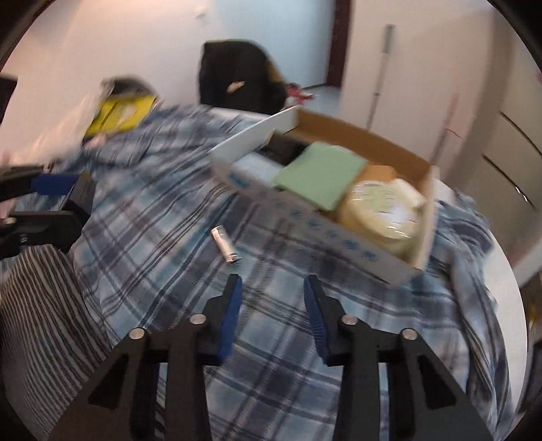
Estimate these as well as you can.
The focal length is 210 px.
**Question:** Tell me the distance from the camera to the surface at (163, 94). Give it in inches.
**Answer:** 53.0

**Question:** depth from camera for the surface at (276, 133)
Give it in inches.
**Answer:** 9.1

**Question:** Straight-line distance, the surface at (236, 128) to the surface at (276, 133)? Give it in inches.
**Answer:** 5.4

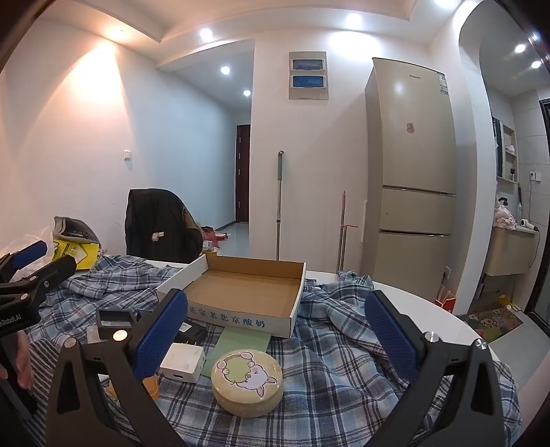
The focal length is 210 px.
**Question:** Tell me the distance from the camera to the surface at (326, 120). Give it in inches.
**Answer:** 58.2

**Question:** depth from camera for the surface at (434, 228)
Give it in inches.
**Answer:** 39.3

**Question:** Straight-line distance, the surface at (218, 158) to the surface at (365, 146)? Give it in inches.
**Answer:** 115.6

